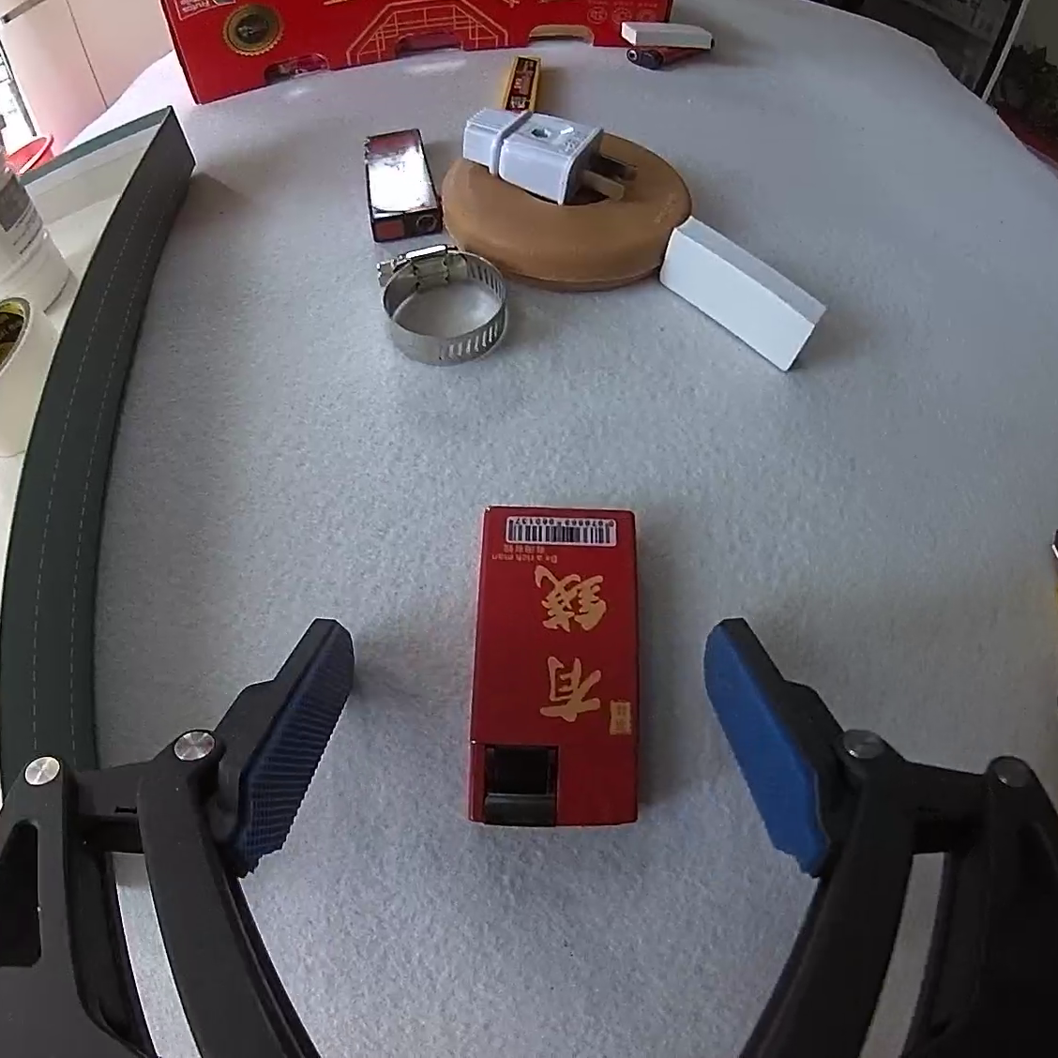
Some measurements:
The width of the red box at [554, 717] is 32 mm.
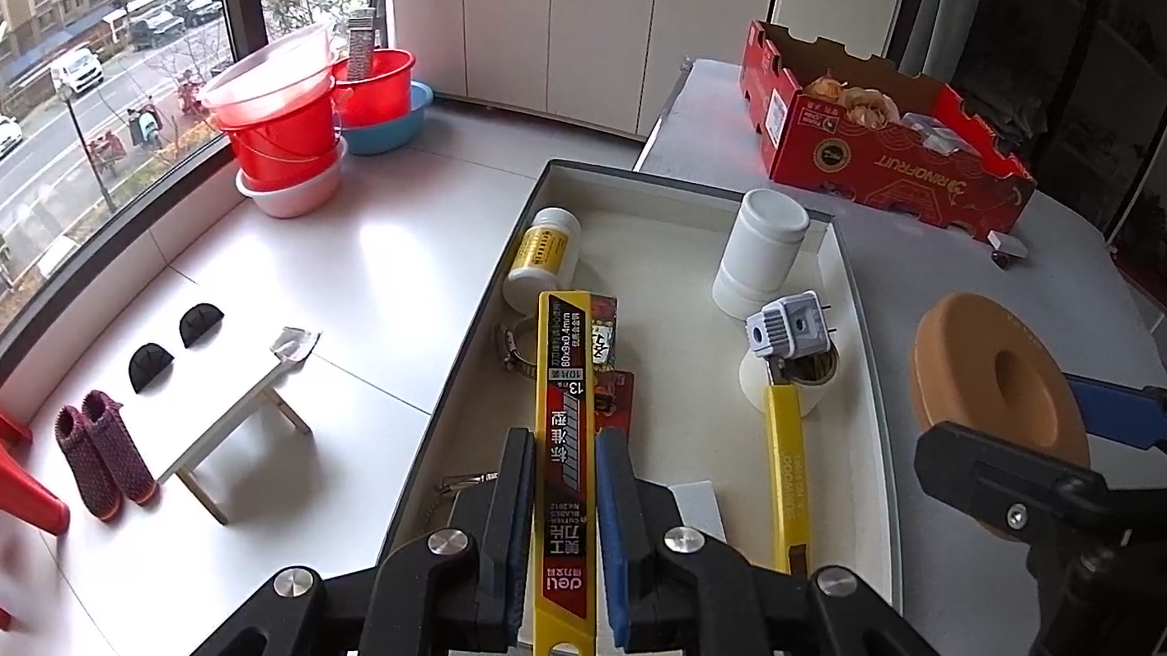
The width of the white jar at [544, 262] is 32 mm.
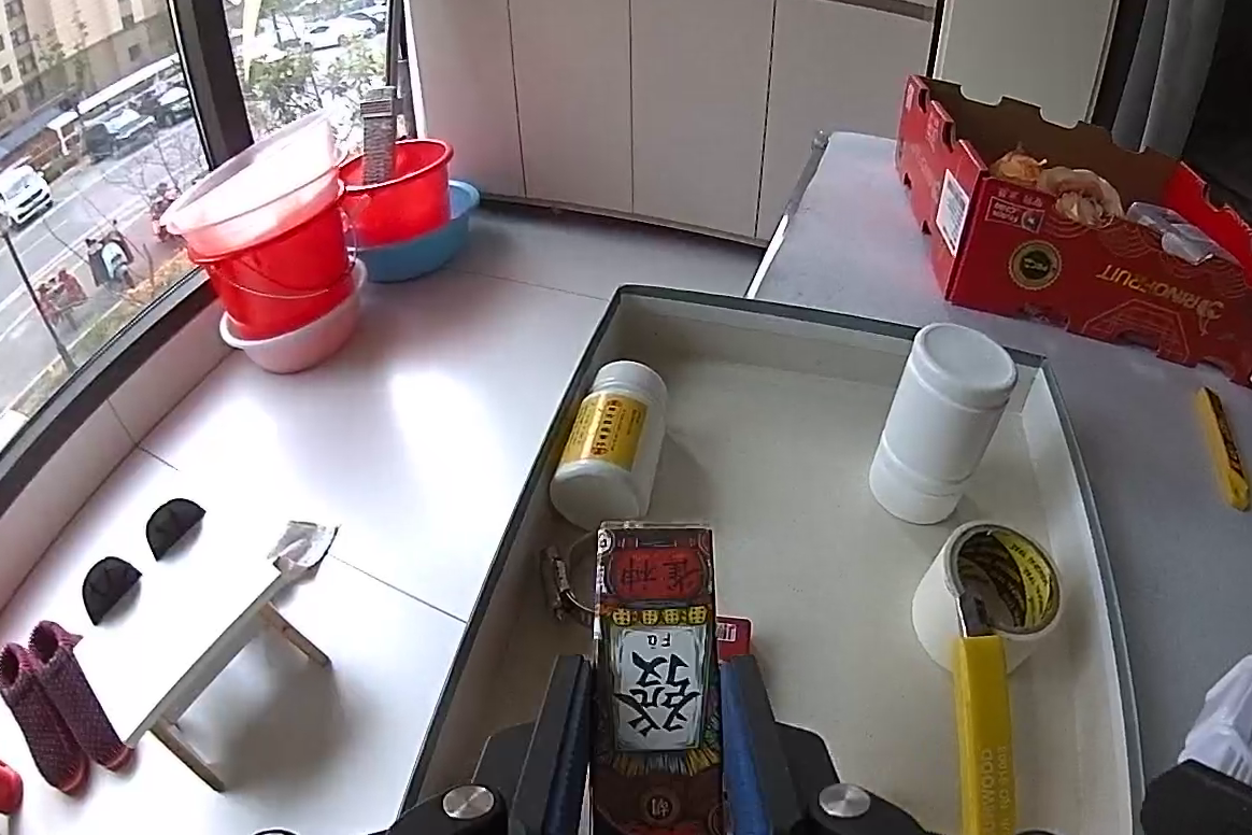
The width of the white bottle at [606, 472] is 32 mm.
